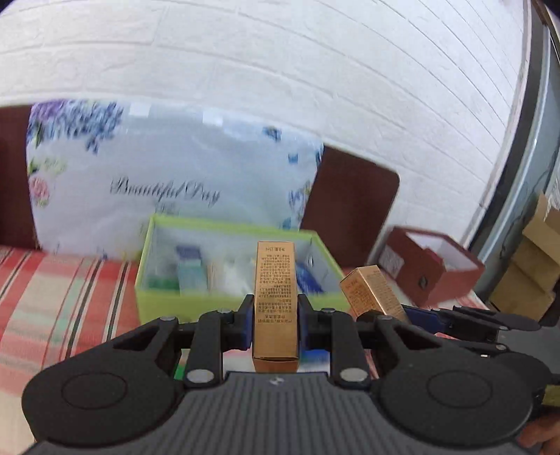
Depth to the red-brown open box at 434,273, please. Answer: Roughly 46.3 centimetres from the viewpoint.
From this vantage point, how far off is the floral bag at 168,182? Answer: About 35.7 centimetres.
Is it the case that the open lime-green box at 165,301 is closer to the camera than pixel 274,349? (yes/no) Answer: No
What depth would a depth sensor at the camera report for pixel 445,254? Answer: The camera is 68.9 centimetres from pixel 445,254.
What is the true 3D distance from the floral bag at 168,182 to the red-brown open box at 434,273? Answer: Close to 52.2 centimetres.
